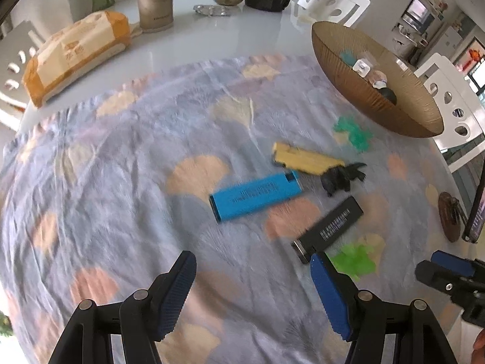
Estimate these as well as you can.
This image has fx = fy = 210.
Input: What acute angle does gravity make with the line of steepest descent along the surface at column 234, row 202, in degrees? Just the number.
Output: 89
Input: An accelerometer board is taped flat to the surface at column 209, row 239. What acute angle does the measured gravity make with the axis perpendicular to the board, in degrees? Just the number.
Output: 0
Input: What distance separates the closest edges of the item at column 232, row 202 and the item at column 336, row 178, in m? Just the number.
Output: 0.018
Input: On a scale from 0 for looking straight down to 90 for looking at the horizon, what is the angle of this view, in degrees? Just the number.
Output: 26
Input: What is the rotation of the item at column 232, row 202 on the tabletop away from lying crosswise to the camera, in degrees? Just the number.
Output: 21
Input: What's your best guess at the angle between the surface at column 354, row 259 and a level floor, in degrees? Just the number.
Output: 1
